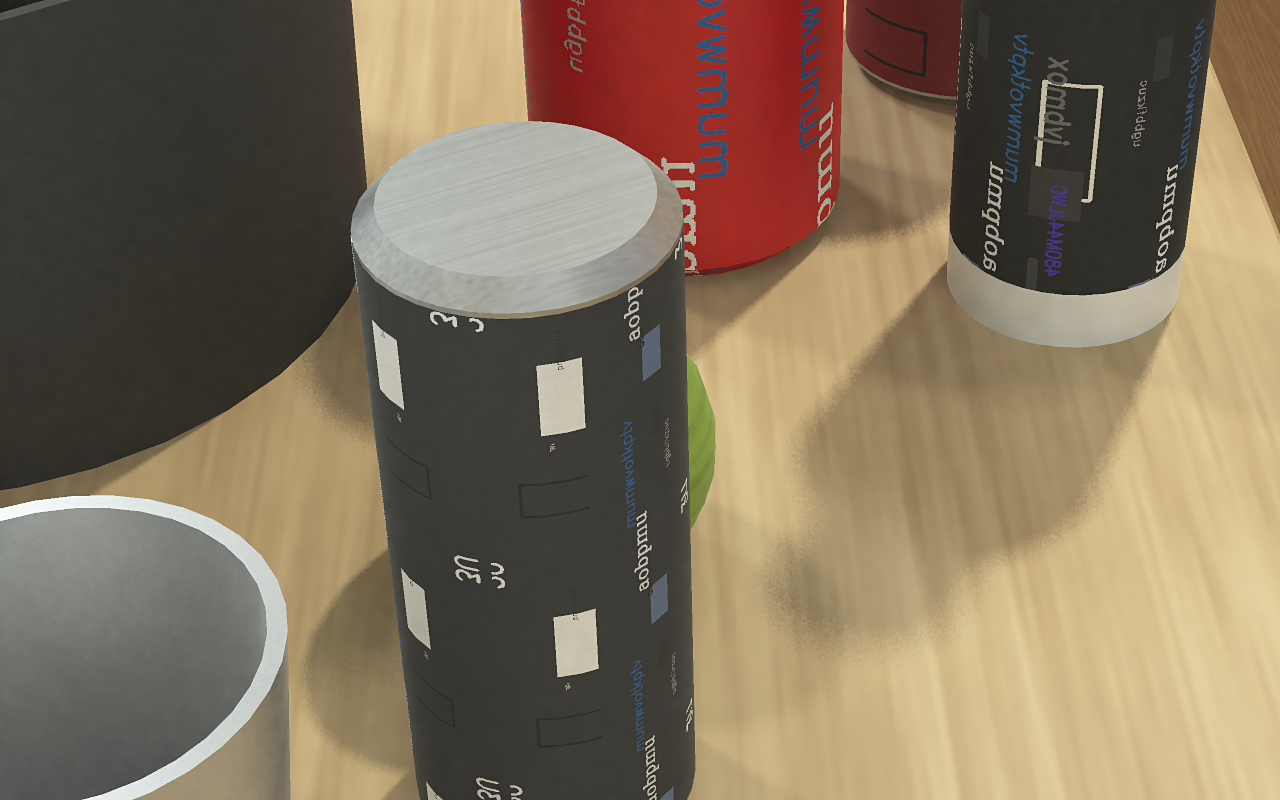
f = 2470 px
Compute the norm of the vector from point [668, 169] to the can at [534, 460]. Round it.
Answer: Approximately 20 cm.
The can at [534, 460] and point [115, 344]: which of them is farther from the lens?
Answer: Point [115, 344].
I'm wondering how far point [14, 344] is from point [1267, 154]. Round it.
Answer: Approximately 201 cm.
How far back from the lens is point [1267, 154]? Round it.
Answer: Approximately 238 cm.
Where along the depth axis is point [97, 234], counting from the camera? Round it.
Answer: Approximately 52 cm.
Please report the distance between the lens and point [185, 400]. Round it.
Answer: Approximately 56 cm.
